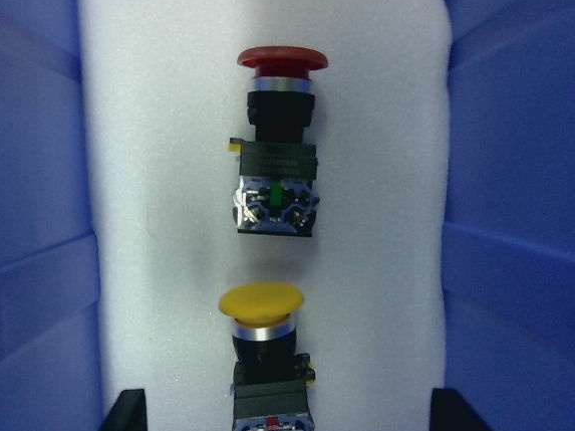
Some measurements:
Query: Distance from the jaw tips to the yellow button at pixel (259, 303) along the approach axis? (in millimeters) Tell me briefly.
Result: The yellow button at pixel (259, 303): 52 millimetres.
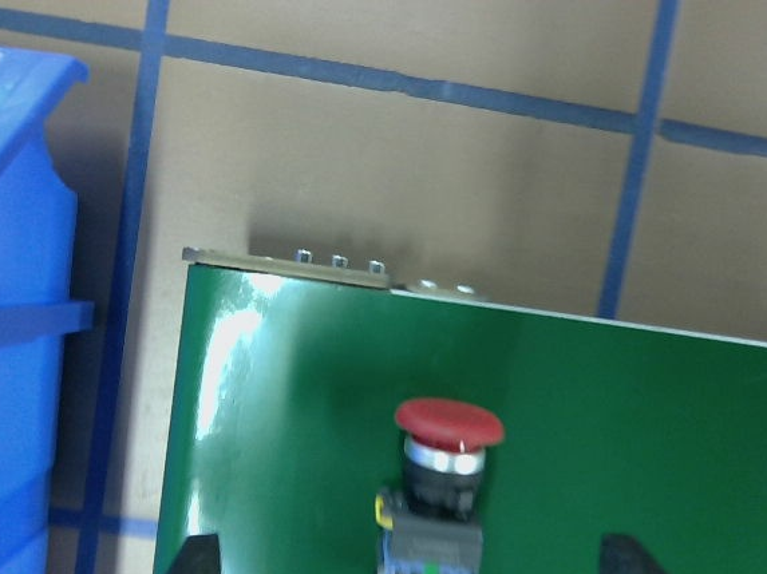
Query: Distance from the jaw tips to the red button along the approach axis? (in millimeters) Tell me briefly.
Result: The red button: 74 millimetres.
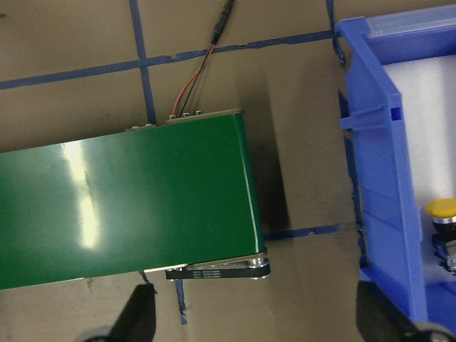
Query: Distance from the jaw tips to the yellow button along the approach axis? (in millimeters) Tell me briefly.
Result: The yellow button: 212 millimetres.
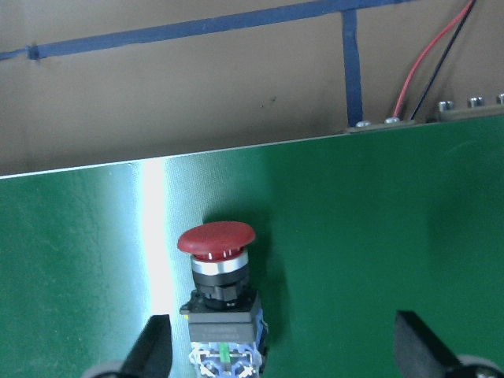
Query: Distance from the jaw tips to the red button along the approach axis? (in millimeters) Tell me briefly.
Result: The red button: 23 millimetres.
